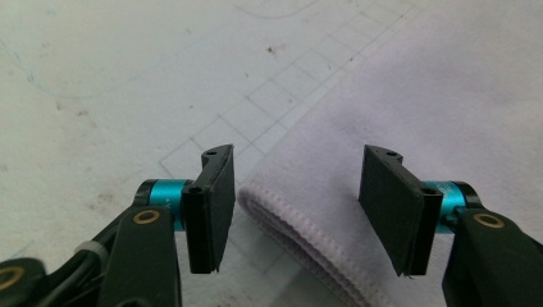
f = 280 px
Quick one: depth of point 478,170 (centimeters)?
~13.0 cm
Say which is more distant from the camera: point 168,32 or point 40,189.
point 168,32
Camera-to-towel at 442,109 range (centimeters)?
~16.1 cm
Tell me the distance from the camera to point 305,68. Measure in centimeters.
~17.0 cm
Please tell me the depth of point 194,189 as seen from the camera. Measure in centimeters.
~7.2 cm
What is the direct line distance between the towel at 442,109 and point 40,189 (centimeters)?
~21.1 cm
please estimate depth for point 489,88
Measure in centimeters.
~17.2 cm
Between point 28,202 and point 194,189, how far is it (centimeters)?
~9.9 cm
